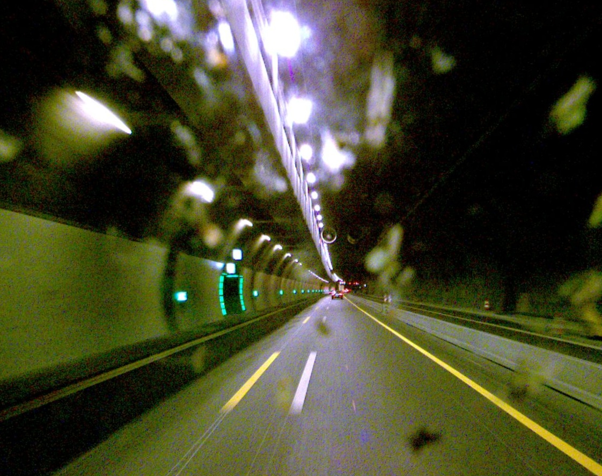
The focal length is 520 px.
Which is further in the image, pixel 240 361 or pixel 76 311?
pixel 76 311

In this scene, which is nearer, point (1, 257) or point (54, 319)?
point (1, 257)

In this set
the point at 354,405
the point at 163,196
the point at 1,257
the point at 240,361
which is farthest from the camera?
the point at 163,196

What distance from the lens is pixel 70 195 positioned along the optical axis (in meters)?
11.6

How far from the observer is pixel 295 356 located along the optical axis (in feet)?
38.0

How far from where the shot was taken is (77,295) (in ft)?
41.6

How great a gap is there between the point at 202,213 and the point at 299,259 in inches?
1653

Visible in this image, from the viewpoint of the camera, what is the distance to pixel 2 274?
9.88 meters

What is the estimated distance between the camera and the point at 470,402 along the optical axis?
21.6 ft

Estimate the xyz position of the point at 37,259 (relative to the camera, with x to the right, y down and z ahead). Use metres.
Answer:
(-5.41, 0.47, 11.02)

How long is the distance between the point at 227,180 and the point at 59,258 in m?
6.54

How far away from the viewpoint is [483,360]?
1039cm

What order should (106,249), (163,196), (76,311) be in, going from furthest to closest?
1. (163,196)
2. (106,249)
3. (76,311)

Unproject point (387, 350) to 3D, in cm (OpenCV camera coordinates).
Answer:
(215, 274, 1254)

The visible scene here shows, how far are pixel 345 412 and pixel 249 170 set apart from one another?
36.3 feet

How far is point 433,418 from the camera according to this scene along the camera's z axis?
5.86 m

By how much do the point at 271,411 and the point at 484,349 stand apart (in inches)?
253

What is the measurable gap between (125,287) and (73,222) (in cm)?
386

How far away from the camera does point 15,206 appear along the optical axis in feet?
32.6

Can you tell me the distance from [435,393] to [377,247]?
6640 cm

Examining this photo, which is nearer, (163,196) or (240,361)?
(240,361)

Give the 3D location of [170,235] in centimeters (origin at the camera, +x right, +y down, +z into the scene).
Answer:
(-454, -4, 1857)

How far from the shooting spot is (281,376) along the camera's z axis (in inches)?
355
